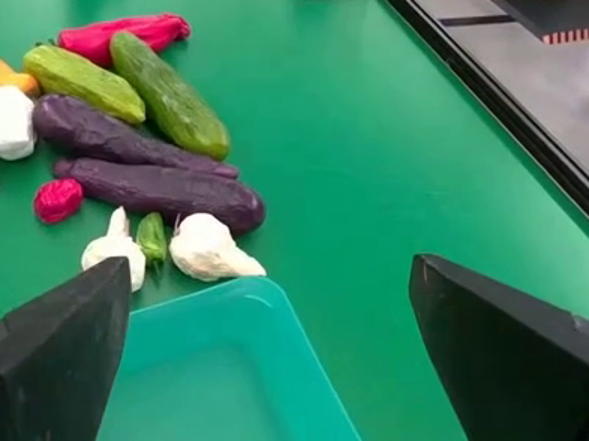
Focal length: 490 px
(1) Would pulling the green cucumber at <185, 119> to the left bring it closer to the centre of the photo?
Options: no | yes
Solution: no
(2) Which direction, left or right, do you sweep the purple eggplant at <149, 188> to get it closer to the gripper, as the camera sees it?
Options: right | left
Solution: right
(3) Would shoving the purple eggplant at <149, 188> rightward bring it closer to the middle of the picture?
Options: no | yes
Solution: yes
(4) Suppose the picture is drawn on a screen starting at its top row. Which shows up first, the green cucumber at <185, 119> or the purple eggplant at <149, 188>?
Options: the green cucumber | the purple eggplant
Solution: the green cucumber
